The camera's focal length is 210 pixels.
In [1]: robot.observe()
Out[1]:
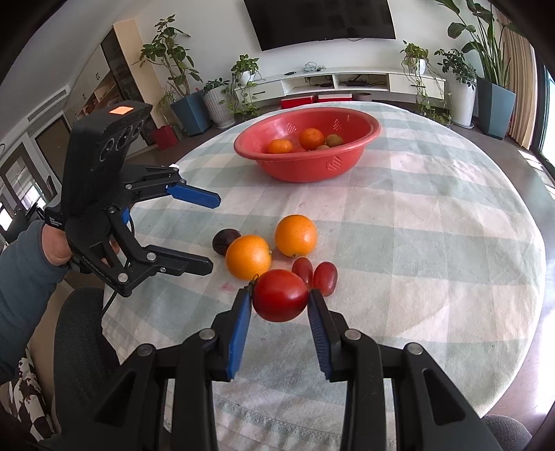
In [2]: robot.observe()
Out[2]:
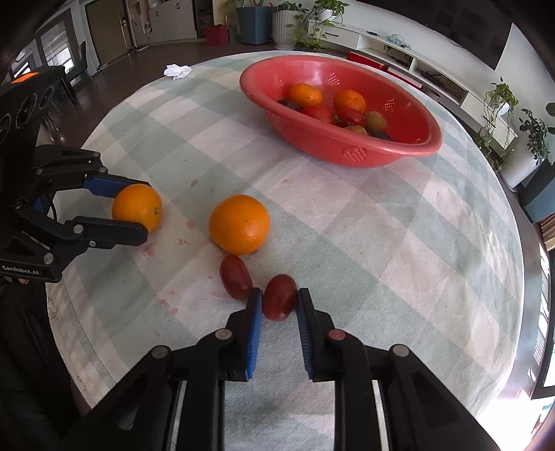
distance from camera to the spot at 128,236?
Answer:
0.113 m
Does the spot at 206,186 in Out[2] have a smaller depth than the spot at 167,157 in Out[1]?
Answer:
Yes
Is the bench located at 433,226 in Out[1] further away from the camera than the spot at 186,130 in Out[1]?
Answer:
No
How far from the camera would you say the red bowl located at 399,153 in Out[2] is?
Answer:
0.111 m
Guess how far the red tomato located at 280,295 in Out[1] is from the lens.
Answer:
0.111 m
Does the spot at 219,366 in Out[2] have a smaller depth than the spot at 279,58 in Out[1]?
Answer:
Yes
